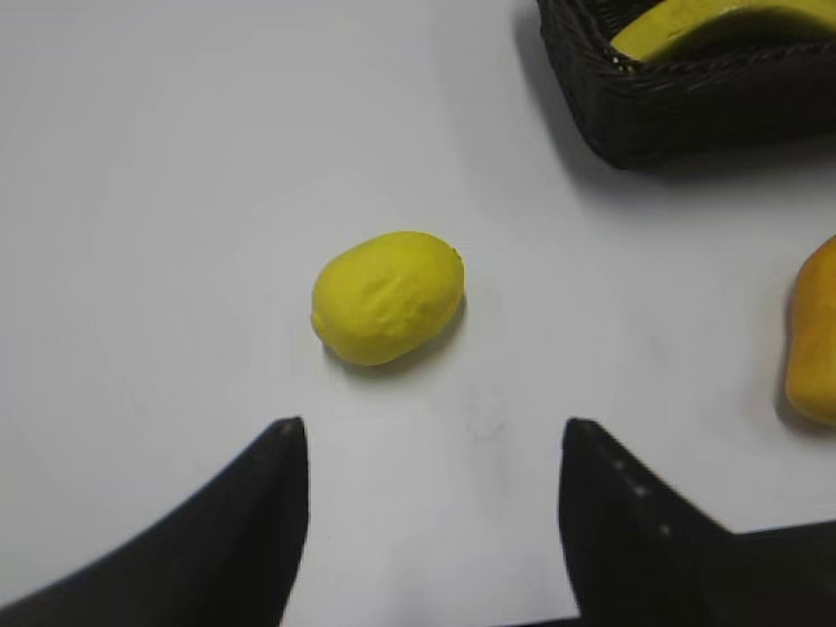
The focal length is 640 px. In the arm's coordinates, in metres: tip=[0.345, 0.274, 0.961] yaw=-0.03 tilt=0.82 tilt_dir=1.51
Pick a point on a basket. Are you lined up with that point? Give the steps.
Basket: at (679, 106)
Where the gripper would land if lowered vertically: (412, 558)
Offset right in the picture ≈ 0.139 m
Offset up in the picture ≈ 0.221 m
Picture right, in the arm's axes = (cos(yaw), sin(yaw)) = (cos(-0.03), sin(-0.03)) = (1.000, -0.030)
Picture up, in the arm's axes = (-sin(yaw), cos(yaw)) = (0.030, 1.000)
Move = offset right × picture right + offset up × picture up = 0.139 × (1.000, -0.030) + 0.221 × (0.030, 1.000) = (0.146, 0.217) m
New position = tip + move = (0.345, 0.274) + (0.146, 0.217) = (0.491, 0.491) m
Length of the move = √(0.146² + 0.217²) = 0.262 m
Lined up (within 0.02 m)? 0.262 ≥ 0.02, so no
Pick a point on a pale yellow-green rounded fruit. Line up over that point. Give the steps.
Pale yellow-green rounded fruit: at (388, 295)
Where the gripper would land if lowered vertically: (412, 558)
Offset right in the picture ≈ -0.014 m
Offset up in the picture ≈ 0.118 m
Picture right, in the arm's axes = (cos(yaw), sin(yaw)) = (cos(-0.03), sin(-0.03)) = (1.000, -0.030)
Picture up, in the arm's axes = (-sin(yaw), cos(yaw)) = (0.030, 1.000)
Move = offset right × picture right + offset up × picture up = -0.014 × (1.000, -0.030) + 0.118 × (0.030, 1.000) = (-0.010, 0.118) m
New position = tip + move = (0.345, 0.274) + (-0.010, 0.118) = (0.335, 0.392) m
Length of the move = √((-0.010)² + 0.118²) = 0.118 m
Already lined up (within 0.02 m)? 0.118 ≥ 0.02, so no
